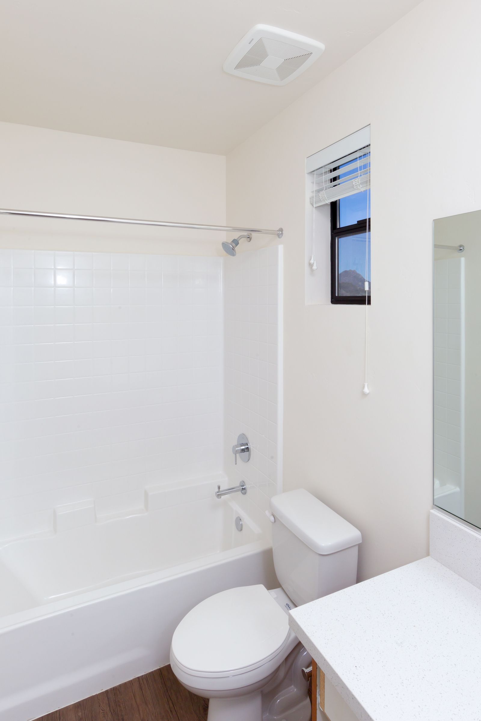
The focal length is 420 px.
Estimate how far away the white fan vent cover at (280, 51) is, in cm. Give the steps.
Opposite edges: (223, 69), (324, 46)
Physical size ~ 37.5 cm
Size in the image = sqrt((324 - 223)**2 + (69 - 46)**2) = 104 px
Distance from the camera = focal length * physical size / size in the image = 420 * 37.5 / 104 = 151.4 cm
